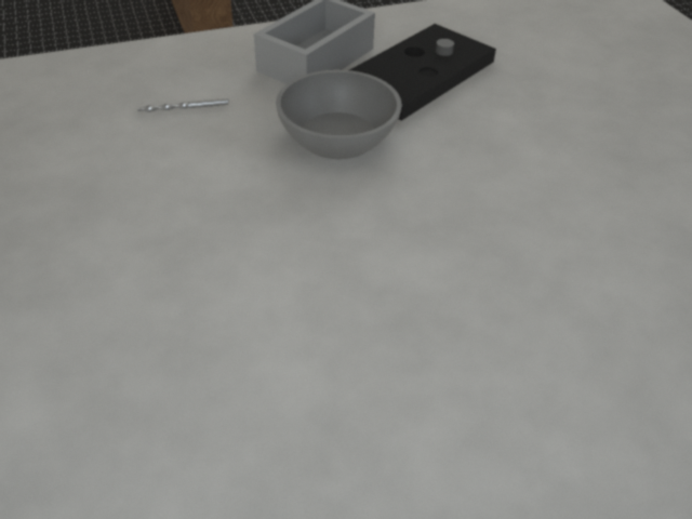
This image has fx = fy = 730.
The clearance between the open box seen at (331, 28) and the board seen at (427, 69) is 0.7 in.
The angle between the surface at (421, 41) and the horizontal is 1°.
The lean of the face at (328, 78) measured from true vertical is 15°.
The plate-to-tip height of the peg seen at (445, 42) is 0.3 in.
